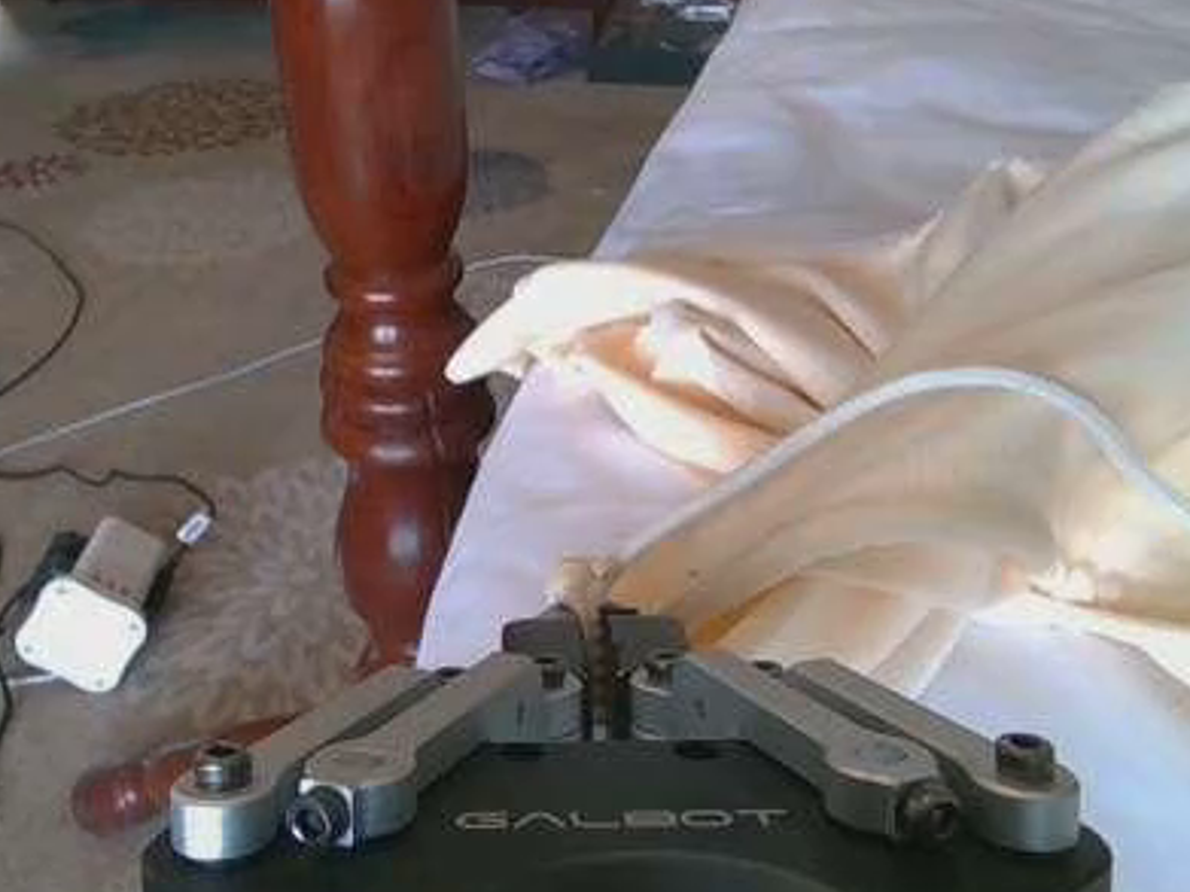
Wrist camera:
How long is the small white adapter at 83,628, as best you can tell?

Roughly 6.7 inches

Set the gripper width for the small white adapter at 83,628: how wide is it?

Roughly 3.7 inches

